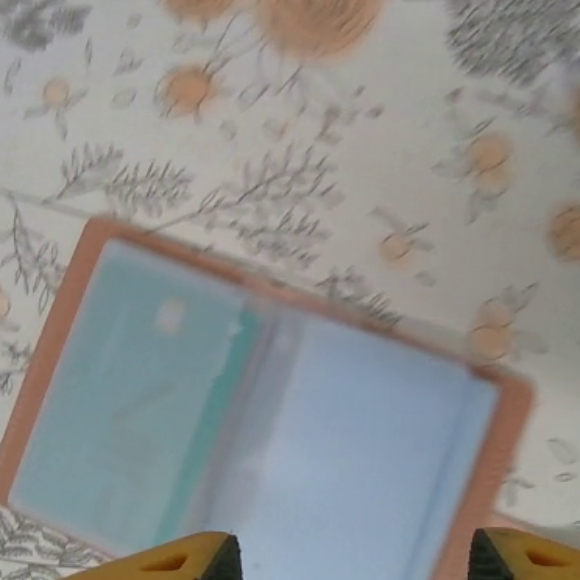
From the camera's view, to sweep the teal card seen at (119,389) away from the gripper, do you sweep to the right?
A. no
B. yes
A
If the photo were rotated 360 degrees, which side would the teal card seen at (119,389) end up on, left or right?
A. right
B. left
B
